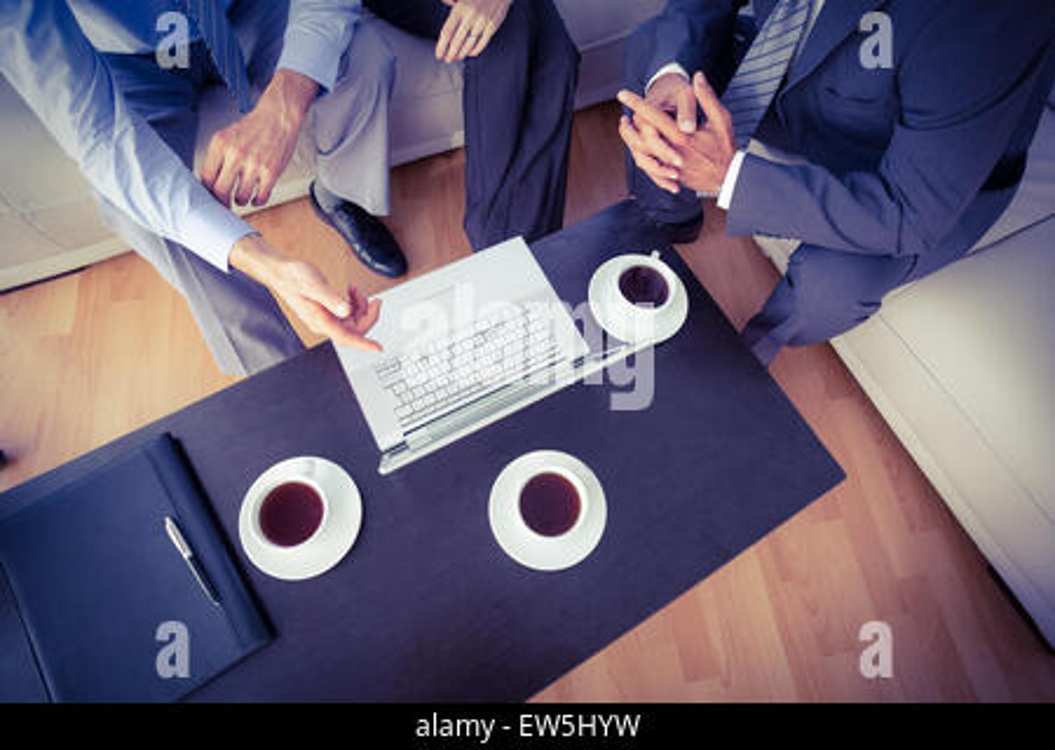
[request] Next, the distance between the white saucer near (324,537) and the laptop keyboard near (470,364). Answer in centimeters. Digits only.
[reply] 26.5
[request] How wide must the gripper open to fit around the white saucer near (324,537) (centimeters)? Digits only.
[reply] 14.1
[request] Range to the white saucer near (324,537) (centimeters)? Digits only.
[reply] 69.8
